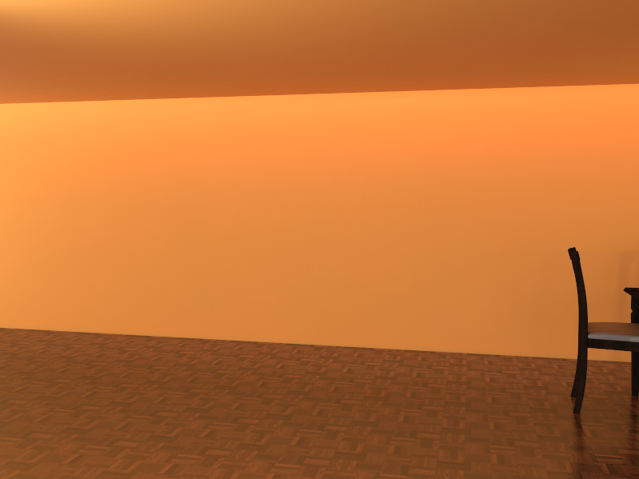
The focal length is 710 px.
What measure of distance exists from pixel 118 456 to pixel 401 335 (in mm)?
2459

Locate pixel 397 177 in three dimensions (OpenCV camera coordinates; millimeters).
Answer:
(530, -427, 4867)

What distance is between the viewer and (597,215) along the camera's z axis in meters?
4.62

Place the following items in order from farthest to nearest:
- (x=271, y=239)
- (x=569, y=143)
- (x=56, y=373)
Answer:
1. (x=271, y=239)
2. (x=569, y=143)
3. (x=56, y=373)

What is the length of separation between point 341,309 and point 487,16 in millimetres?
2832

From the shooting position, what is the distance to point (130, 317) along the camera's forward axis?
5.35 metres

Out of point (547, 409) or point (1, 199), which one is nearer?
point (547, 409)

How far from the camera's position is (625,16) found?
254 cm

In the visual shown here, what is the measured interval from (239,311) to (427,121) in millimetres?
1900

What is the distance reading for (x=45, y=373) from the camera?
4.20m

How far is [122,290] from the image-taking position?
5352mm

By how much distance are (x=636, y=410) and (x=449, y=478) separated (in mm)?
1400

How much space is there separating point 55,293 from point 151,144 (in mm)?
1406

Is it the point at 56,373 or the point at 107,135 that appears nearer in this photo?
the point at 56,373

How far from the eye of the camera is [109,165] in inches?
209

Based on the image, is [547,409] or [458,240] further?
[458,240]

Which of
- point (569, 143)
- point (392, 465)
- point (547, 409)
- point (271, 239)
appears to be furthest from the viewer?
point (271, 239)

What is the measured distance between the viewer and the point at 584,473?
2.80m

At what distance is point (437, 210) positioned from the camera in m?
4.83

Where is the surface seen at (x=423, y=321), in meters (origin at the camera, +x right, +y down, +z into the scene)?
(0.71, 0.56, 4.89)

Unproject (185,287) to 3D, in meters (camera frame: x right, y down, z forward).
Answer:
(-1.00, 0.36, 5.24)

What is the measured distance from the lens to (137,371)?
4.28 meters

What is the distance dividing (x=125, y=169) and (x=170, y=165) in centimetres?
36
